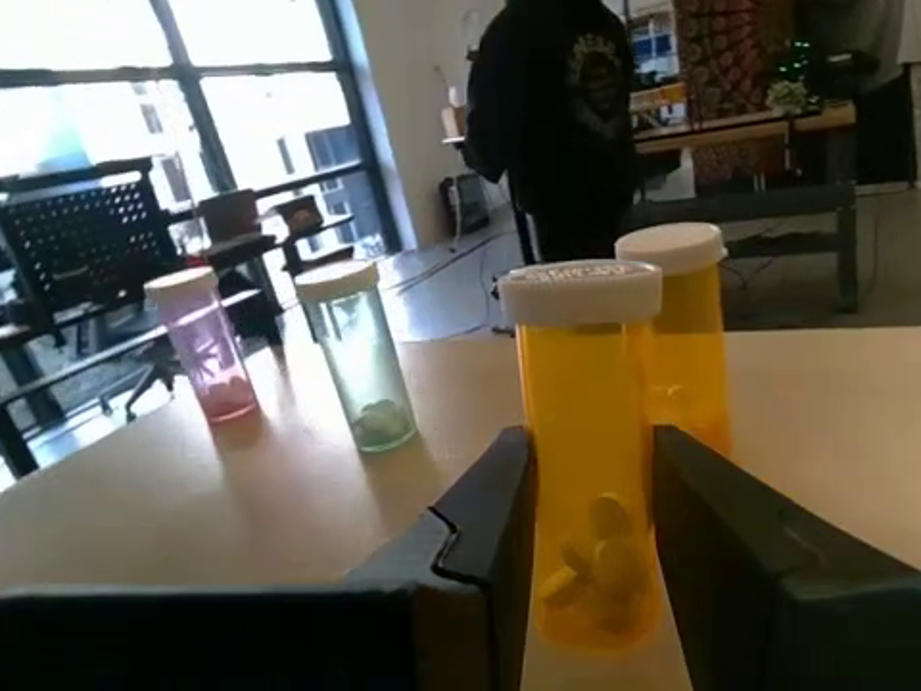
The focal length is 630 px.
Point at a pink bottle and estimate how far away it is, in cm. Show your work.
Position in the image: (210, 346)
Opposite edges: (176, 273), (225, 420)
Span in pixels = √((225 − 176)² + (420 − 273)²) = 155 px
Physical span ≈ 6.6 cm
Depth = focal length × physical span / span in pixels = 630 × 6.6 / 155 = 26.8 cm
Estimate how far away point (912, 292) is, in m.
2.726
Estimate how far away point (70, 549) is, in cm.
19.3
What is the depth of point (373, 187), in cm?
518.1
